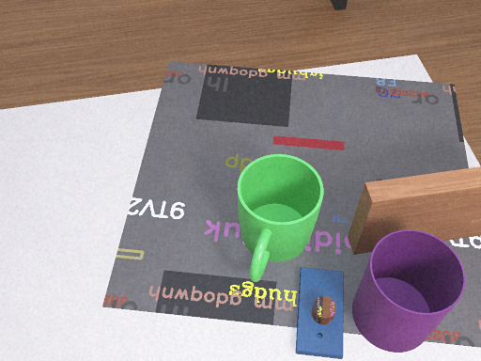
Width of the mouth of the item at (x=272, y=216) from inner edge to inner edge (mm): 79
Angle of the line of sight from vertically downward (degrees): 36
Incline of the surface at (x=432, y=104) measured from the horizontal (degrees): 0
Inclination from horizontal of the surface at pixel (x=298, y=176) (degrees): 88
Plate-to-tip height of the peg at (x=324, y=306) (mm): 17
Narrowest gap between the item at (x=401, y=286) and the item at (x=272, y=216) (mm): 66
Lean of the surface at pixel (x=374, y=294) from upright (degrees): 0
